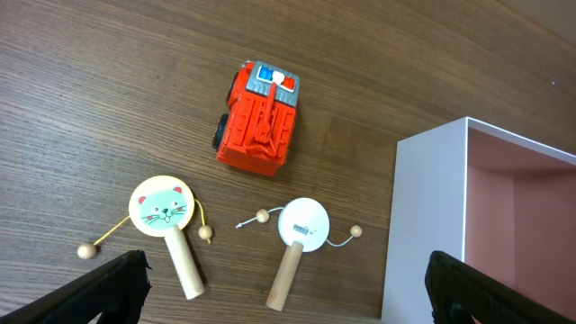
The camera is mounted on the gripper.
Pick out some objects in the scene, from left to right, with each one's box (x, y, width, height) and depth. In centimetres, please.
- wooden rattle drum: [77, 176, 135, 124]; 23.6 cm
- red toy truck: [212, 61, 88, 115]; 20.8 cm
- wooden rattle drum: [266, 198, 96, 113]; 27.1 cm
- white box: [382, 117, 194, 207]; 36.7 cm

